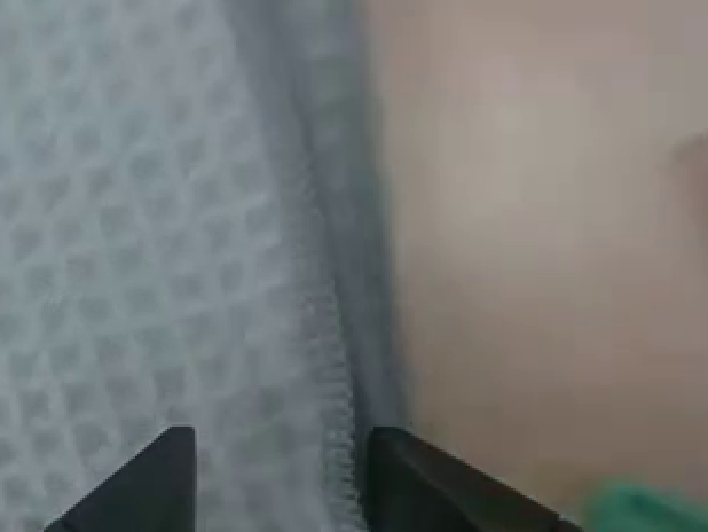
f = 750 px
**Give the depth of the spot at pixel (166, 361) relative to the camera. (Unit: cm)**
12.0

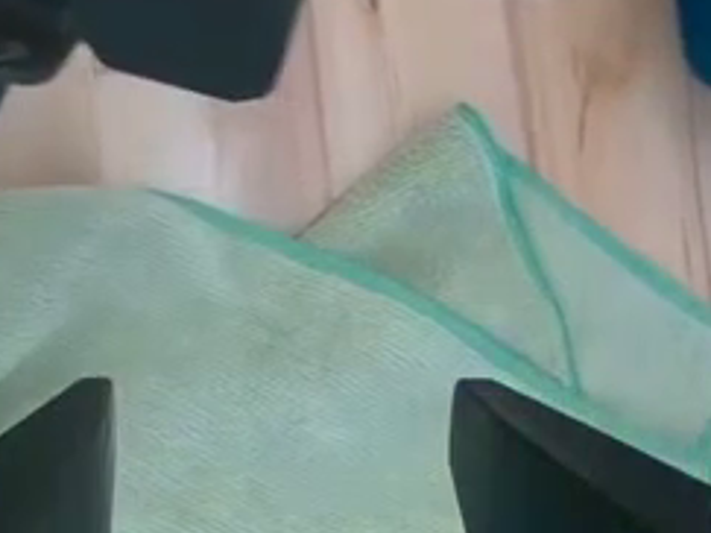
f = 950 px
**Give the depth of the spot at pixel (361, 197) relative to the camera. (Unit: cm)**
32.9

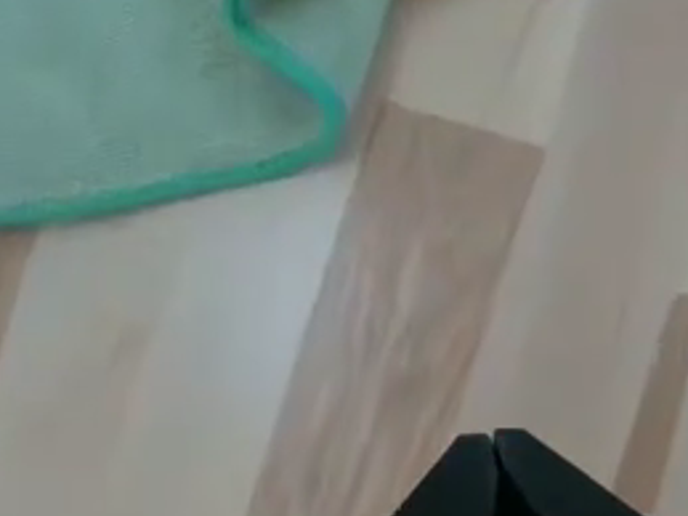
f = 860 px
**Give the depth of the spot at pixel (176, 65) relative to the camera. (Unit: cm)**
25.3

